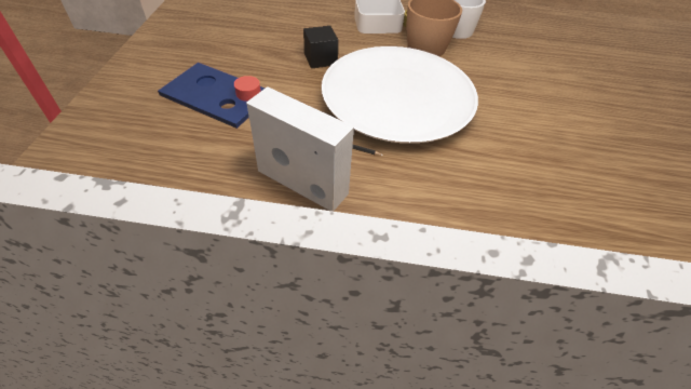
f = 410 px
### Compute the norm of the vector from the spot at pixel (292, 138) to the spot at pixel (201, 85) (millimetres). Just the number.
317

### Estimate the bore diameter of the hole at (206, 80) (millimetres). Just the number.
34

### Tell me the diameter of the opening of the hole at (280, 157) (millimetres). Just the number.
30

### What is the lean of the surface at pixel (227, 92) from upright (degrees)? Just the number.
90

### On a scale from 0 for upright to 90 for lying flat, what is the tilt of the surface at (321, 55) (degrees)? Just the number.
0

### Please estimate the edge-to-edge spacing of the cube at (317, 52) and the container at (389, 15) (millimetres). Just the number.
100

